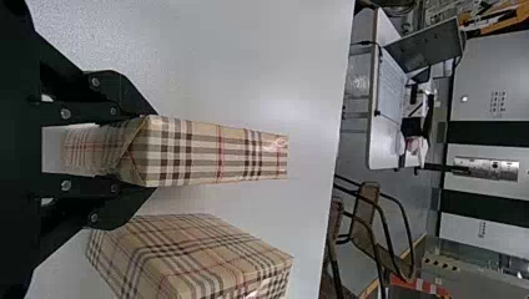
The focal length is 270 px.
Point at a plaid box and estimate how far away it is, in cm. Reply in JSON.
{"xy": [216, 152], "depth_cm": 14.1}
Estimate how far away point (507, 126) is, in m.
7.70
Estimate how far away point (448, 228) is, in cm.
841.3
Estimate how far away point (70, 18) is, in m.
0.17
